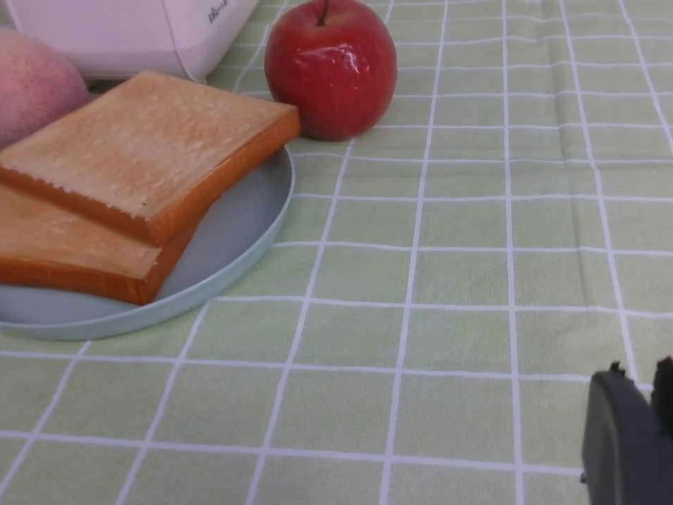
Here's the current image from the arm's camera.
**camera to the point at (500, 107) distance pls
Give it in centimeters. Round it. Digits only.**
41

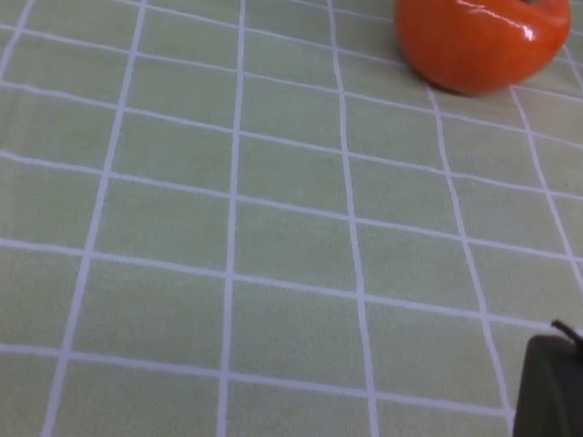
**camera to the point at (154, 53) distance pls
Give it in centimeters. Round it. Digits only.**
33

